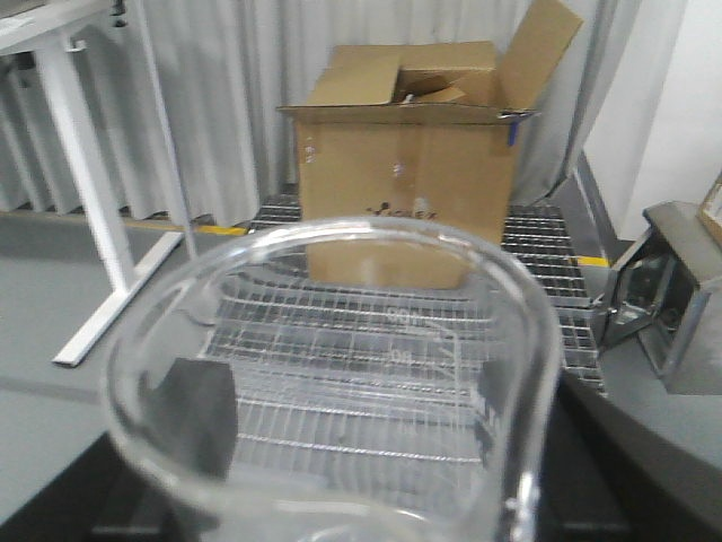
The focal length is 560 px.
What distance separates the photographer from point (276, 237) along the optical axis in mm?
133

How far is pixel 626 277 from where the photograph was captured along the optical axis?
1401 mm

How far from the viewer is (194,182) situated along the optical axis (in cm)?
207.2

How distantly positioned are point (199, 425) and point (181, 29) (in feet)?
6.154

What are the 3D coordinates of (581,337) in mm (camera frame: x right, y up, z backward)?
(550, -212, -1388)

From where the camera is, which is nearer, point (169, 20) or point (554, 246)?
point (554, 246)

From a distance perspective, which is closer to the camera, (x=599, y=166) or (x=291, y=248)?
(x=291, y=248)

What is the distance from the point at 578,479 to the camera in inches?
3.34

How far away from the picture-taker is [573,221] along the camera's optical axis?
6.863 ft

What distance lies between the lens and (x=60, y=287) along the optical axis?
1857 millimetres

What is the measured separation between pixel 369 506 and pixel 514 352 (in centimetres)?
3.9

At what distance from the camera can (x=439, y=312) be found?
16.4 cm

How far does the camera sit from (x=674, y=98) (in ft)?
5.100

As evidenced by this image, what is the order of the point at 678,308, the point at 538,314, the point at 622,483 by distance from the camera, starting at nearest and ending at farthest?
the point at 622,483, the point at 538,314, the point at 678,308

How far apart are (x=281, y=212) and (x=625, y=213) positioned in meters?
1.107

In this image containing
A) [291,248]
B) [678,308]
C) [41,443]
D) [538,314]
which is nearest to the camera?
[538,314]

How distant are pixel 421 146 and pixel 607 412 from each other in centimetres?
118.0

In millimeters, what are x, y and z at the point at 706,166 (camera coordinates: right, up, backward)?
(1008, 248, -1630)

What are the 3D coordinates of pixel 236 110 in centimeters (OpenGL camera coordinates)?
(-39.9, 45.8, -180.0)

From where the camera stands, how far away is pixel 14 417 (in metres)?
1.413

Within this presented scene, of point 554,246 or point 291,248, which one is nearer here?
point 291,248

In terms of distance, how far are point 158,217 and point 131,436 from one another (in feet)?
7.292

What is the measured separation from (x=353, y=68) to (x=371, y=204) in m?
0.434
